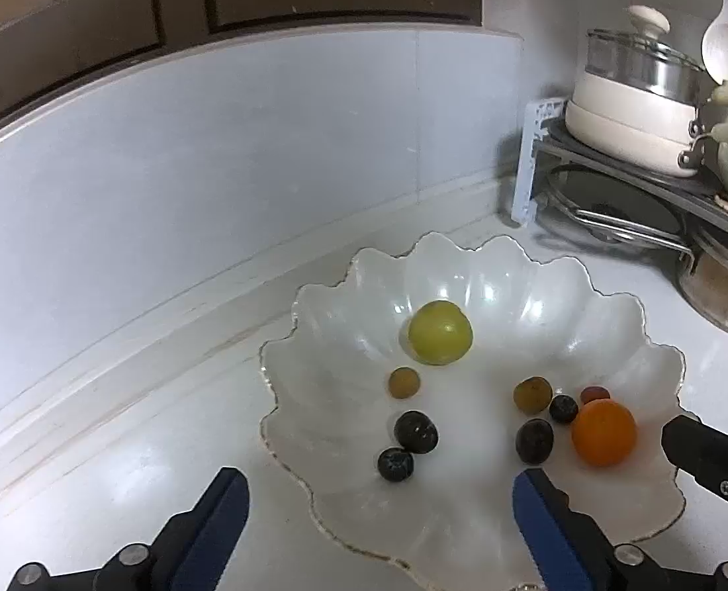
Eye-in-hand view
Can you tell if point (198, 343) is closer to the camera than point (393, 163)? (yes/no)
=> Yes.
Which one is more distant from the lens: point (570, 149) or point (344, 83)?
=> Measured from the camera, the farther of point (570, 149) and point (344, 83) is point (570, 149).
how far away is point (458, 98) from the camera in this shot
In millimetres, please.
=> In this image, the depth of point (458, 98) is roughly 409 mm.
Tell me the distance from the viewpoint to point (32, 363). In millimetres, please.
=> The distance from the camera to point (32, 363) is 242 mm.
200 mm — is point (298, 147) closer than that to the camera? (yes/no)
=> No.
